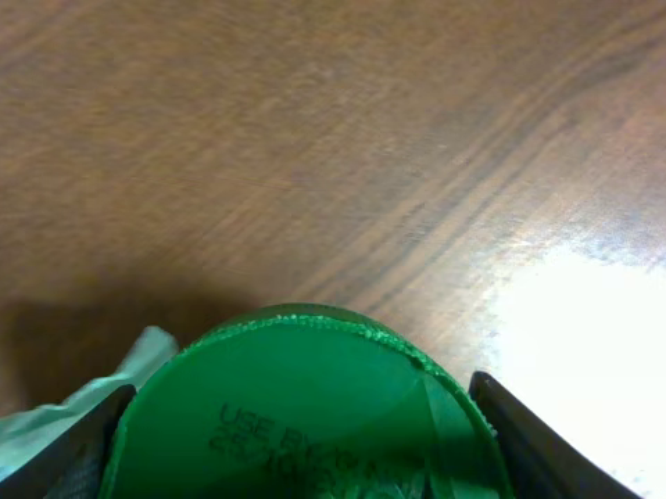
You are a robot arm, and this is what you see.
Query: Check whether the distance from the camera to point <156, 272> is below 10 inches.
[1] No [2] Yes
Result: [2] Yes
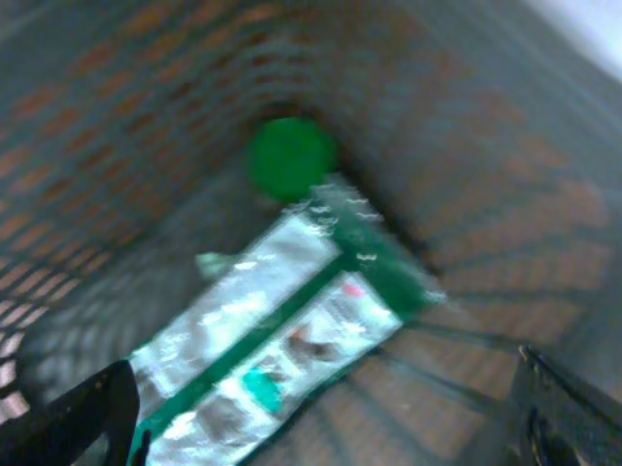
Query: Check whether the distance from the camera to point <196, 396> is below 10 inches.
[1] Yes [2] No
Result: [2] No
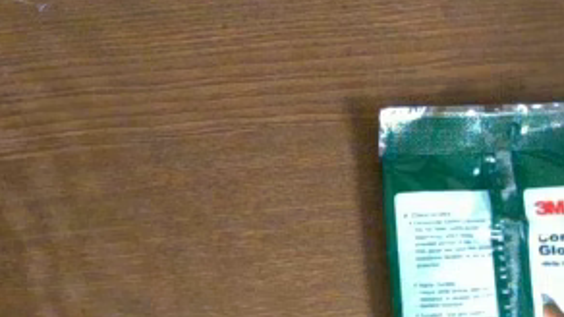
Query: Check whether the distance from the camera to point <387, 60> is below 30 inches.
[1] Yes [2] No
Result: [1] Yes
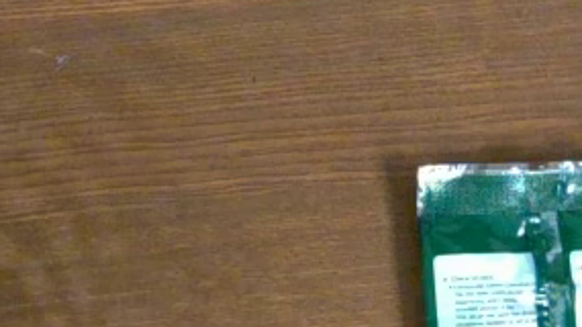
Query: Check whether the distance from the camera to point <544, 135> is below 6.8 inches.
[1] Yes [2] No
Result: [2] No
